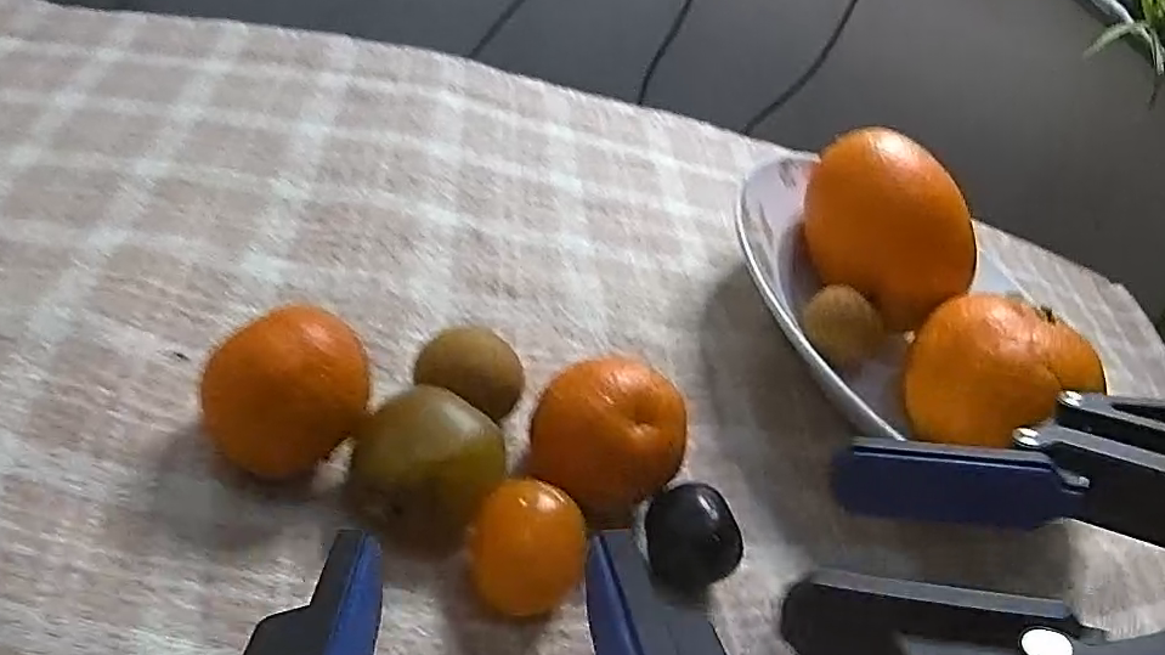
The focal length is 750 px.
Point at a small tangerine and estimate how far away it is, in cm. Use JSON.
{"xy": [529, 545], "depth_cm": 14.8}
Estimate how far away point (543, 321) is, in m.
0.22
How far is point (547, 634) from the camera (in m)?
0.15
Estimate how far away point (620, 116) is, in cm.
33.9
